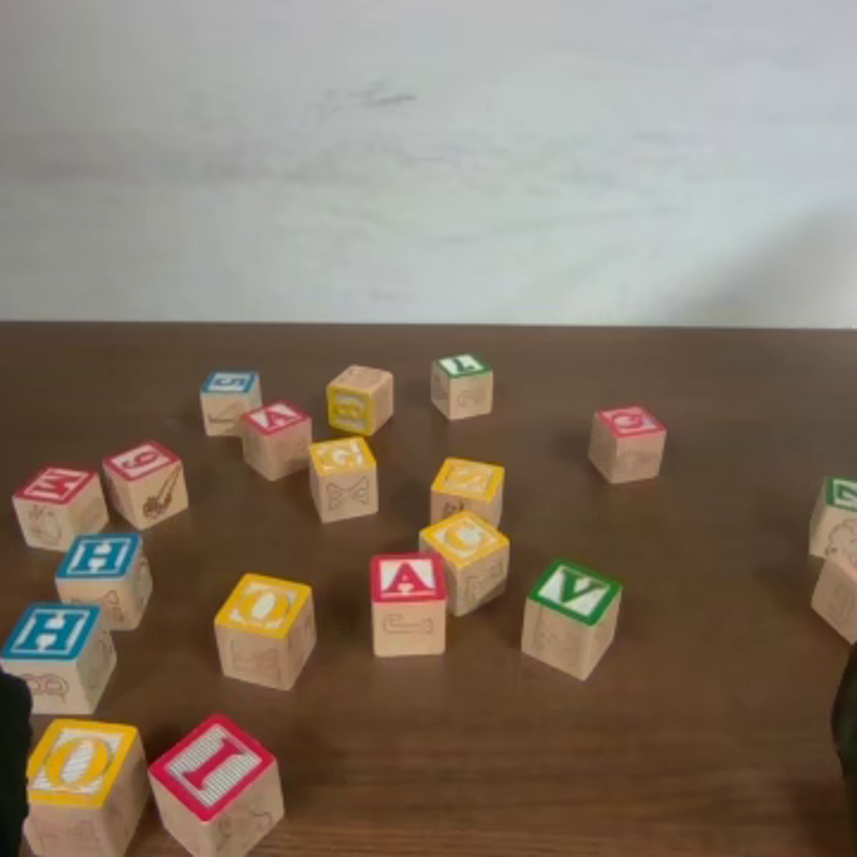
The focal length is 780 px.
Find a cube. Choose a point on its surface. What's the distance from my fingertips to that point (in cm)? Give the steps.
Where the fingertips would meet: at (400, 703), depth ≈ 9.5 cm
Cube: at (574, 598), depth ≈ 30.8 cm
Forward = object depth - fingertip depth = 30.8 - 9.5 = 21.3 cm
Right of the fingertips ≈ 6.7 cm
Down from the fingertips ≈ 3.3 cm
Distance = √(forward² + right² + down²) = √(21.3² + 6.7² + 3.3²) = 22.6 cm
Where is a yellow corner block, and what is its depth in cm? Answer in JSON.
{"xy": [82, 751], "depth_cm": 24.8}
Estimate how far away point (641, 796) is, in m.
0.27
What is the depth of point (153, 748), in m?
0.29
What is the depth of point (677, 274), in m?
0.59
